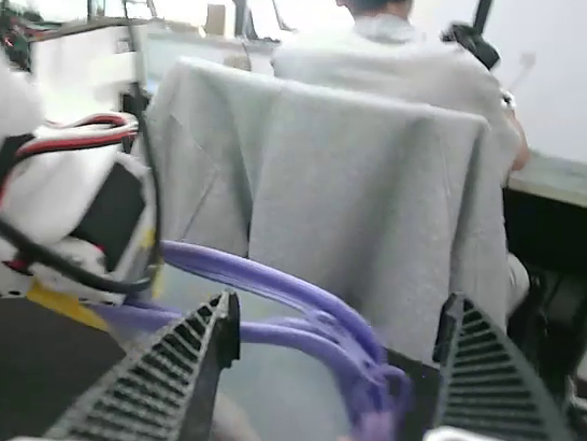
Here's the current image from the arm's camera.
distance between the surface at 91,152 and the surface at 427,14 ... 1.947 metres
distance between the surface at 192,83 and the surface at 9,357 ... 0.415 metres
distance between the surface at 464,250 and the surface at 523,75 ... 1.389 metres
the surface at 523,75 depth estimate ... 1.708 metres
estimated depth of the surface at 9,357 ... 0.368 metres
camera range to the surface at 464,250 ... 0.570 metres
